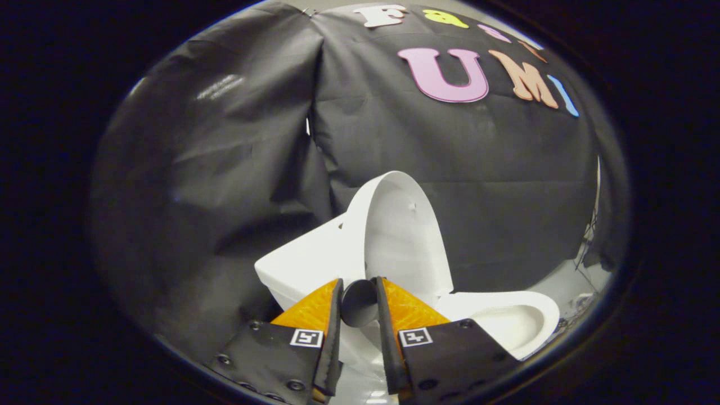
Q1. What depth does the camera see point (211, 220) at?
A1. 243 mm.

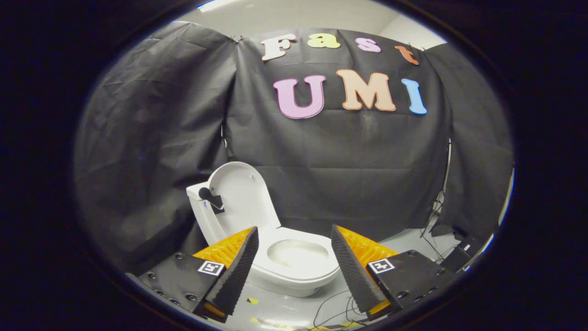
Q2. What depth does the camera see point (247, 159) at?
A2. 890 mm.

